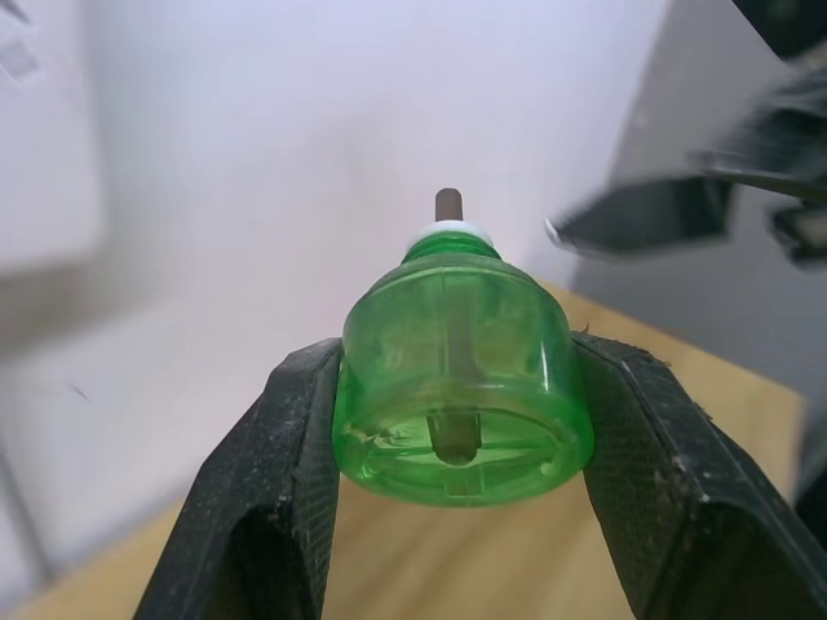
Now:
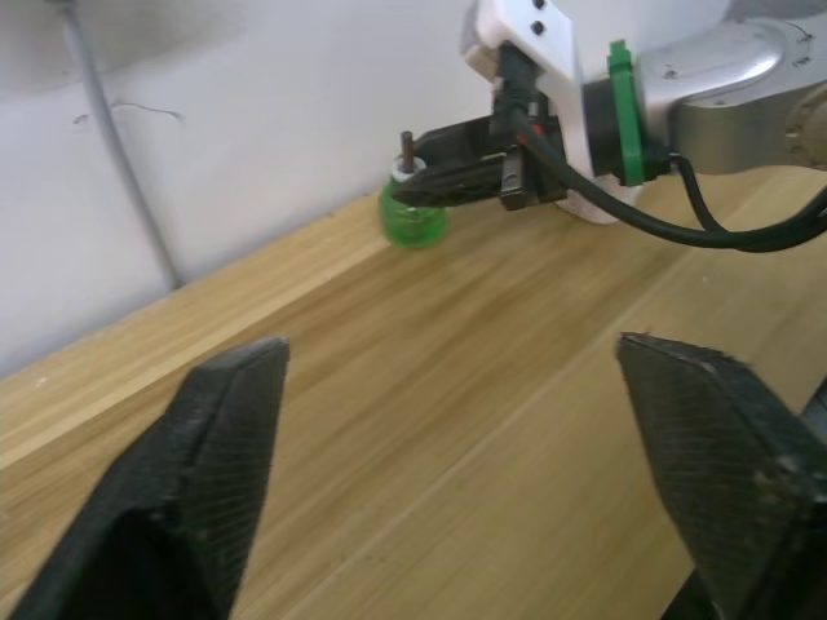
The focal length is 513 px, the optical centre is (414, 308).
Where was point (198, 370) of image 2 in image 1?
on the gripper
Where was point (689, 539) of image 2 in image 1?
on the gripper
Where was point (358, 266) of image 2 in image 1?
hidden
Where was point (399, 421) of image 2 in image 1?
out of view
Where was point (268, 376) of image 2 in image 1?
on the gripper
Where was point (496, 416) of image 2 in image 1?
out of view
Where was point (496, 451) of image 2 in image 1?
out of view
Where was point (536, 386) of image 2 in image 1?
out of view
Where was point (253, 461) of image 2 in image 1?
on the gripper
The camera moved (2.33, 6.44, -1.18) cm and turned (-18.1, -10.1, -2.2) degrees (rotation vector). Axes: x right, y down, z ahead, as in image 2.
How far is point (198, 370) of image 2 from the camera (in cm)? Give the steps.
Match in image 1: it moves with the camera, so can't triangulate
Depth by eye ≈ 8.0 cm
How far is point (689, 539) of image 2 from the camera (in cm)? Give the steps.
Match in image 1: it moves with the camera, so can't triangulate
Depth by eye ≈ 7.7 cm
